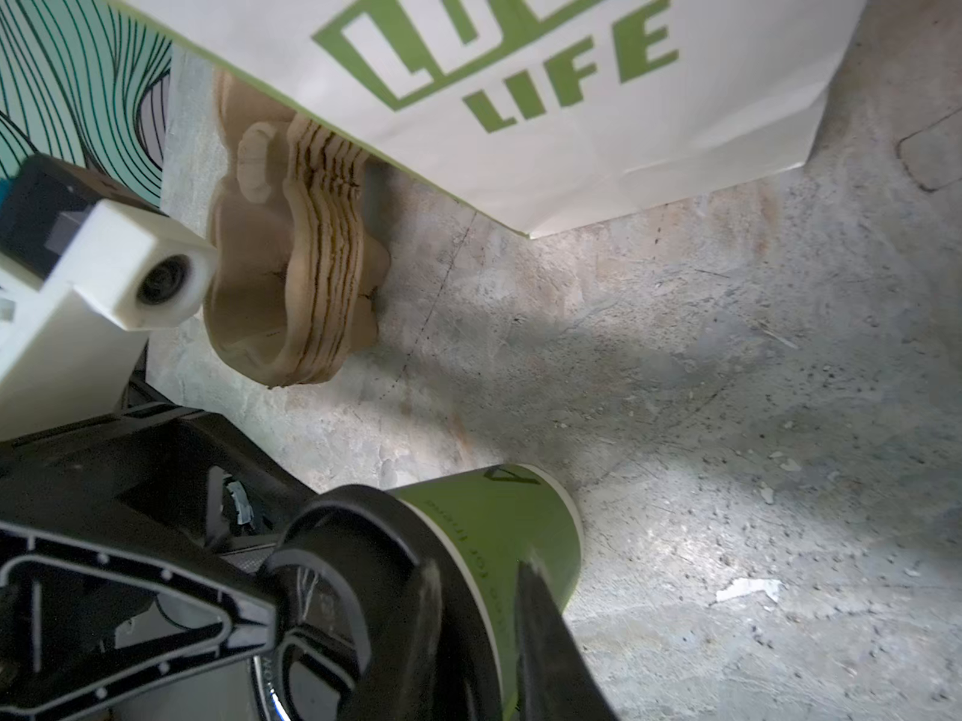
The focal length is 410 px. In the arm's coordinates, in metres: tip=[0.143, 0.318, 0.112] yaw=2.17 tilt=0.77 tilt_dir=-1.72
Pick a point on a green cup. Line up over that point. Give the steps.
Green cup: at (499, 514)
Spot straight below the gripper: (610, 479)
Offset right in the image ≈ -0.017 m
Offset up in the image ≈ 0.001 m
Image right, in the arm's axes = (cos(yaw), sin(yaw)) = (cos(2.17), sin(2.17)) = (-0.564, 0.826)
Image up, in the arm's axes = (-sin(yaw), cos(yaw)) = (-0.826, -0.564)
Move = offset right × image right + offset up × image up = -0.017 × (-0.564, 0.826) + 0.001 × (-0.826, -0.564) = (0.009, -0.015) m
Goal = tip + move = (0.143, 0.318) + (0.009, -0.015) = (0.152, 0.303) m
Length of the move = √(0.009² + (-0.015)²) = 0.017 m
Lined up already (within 0.02 m)? 0.017 < 0.02, so yes
